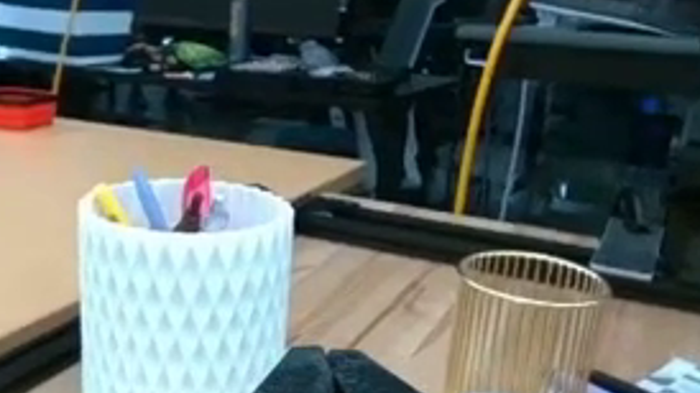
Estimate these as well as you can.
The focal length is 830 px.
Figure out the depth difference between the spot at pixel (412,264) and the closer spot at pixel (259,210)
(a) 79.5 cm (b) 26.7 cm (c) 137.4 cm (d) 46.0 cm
b

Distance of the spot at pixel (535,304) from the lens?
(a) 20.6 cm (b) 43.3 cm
b

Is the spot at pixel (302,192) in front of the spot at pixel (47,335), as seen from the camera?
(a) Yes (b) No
b

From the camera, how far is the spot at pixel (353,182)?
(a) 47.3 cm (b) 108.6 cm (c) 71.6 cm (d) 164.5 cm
b

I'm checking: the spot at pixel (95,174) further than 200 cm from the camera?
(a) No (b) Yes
a

